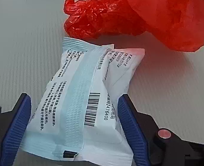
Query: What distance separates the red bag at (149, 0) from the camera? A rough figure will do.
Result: 0.12 meters
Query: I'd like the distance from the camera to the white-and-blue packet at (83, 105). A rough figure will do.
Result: 0.11 meters
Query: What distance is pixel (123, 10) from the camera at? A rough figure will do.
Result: 0.15 meters
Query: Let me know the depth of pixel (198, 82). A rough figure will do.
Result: 0.17 meters
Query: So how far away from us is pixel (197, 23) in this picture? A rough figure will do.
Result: 0.12 meters
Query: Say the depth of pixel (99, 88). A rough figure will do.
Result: 0.11 meters
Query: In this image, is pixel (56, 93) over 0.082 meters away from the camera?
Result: yep
